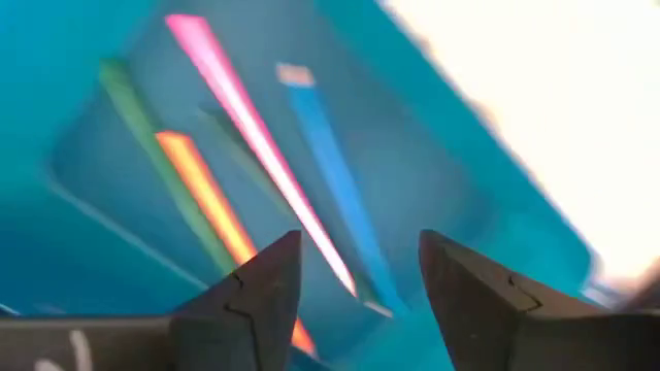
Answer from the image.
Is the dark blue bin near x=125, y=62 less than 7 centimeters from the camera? no
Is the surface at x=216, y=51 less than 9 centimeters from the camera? no
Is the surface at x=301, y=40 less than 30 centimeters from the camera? yes
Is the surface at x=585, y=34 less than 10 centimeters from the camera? no
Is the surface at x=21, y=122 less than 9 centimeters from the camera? no
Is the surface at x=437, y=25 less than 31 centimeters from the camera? yes
